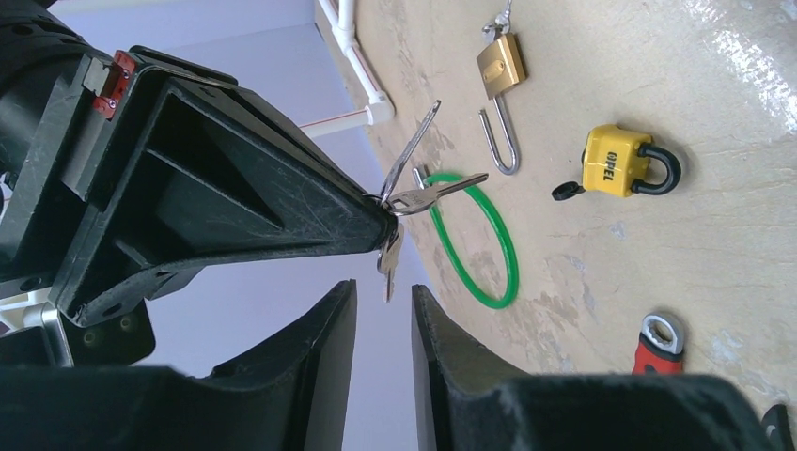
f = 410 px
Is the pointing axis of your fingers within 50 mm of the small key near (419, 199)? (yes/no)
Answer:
Yes.
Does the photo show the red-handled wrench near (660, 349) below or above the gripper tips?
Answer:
Below.
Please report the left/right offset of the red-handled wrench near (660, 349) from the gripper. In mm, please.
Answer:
210 mm right.
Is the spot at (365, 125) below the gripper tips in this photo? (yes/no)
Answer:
No.
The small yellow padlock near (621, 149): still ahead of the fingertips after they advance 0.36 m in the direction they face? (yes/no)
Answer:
No.
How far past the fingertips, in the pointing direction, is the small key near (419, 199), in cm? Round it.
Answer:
2 cm.
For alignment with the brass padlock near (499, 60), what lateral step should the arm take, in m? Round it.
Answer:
0.10 m right.
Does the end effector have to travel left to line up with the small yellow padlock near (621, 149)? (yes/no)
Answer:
No.
